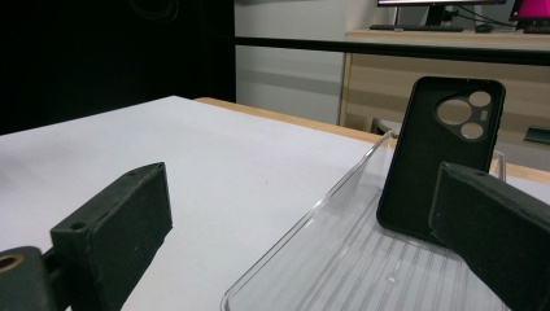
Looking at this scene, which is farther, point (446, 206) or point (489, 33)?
point (489, 33)

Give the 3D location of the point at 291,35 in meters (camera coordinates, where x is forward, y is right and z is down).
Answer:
(1.551, 0.093, -0.661)

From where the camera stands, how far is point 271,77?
1.748 meters

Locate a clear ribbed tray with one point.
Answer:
(363,259)

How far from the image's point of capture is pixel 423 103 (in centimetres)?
28.8

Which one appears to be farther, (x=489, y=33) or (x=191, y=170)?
(x=489, y=33)

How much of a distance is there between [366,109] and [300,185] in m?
1.302

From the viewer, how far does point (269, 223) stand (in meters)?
0.269

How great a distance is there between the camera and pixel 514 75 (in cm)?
109.3

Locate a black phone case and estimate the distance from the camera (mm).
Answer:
(442, 156), 263 mm

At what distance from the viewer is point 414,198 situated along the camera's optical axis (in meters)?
0.257

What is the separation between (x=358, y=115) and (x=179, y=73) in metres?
1.070

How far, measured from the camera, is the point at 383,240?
24.7 cm

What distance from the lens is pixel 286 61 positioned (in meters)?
1.652

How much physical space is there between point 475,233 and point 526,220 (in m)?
0.015

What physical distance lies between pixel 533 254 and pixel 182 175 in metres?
0.339

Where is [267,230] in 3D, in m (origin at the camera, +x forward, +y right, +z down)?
(0.262, -0.006, 0.069)

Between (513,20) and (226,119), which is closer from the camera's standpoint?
(226,119)

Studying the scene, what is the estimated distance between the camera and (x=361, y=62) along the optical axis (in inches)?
56.18
